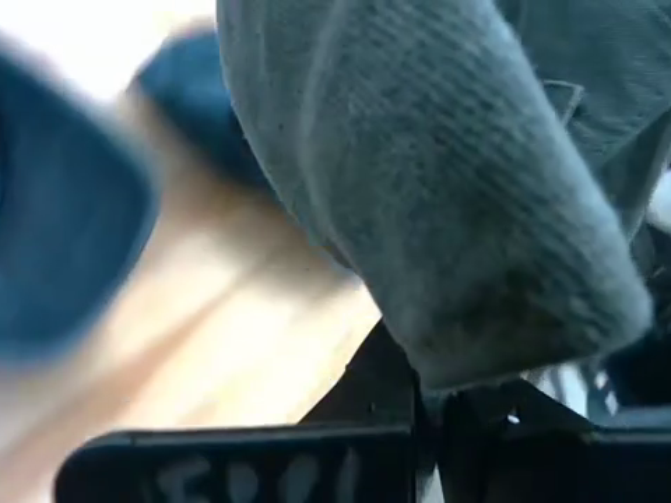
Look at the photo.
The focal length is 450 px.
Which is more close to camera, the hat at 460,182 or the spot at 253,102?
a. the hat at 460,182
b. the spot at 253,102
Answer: a.
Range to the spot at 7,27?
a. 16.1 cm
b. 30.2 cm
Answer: b.
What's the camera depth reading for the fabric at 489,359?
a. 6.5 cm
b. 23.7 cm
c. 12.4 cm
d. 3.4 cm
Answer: a.
